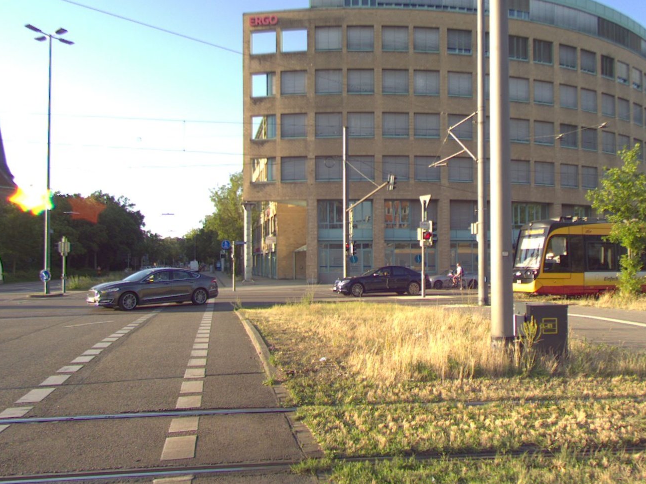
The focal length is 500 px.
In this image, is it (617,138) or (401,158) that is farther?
(617,138)

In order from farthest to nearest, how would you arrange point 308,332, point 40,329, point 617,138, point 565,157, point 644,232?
point 617,138
point 565,157
point 644,232
point 40,329
point 308,332

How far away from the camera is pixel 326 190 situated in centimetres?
4110

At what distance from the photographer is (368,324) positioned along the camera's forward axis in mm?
10959

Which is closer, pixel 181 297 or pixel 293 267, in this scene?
pixel 181 297

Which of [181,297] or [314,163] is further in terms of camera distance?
[314,163]

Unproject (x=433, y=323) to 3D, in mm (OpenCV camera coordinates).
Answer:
(2369, 1691, 10562)

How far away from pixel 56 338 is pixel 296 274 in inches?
1665

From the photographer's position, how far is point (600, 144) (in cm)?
4620

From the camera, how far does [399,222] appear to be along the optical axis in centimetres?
4148

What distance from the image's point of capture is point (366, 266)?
41440 mm

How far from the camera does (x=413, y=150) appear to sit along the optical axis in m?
41.1

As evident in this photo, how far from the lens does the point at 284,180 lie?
4180cm

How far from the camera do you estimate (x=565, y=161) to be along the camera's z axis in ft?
145

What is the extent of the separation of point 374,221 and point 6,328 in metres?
30.9

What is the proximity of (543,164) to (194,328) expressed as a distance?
4004cm

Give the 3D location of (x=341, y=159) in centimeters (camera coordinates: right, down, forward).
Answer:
(152, -655, 4126)

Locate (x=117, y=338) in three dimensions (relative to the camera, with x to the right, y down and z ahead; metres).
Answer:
(-4.06, 1.86, 10.03)

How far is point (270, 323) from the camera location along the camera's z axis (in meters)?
12.1

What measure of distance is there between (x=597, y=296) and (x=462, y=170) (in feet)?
84.4

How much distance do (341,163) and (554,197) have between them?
63.2ft

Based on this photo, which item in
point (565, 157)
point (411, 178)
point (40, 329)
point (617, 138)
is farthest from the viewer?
point (617, 138)

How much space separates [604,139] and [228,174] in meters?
36.9
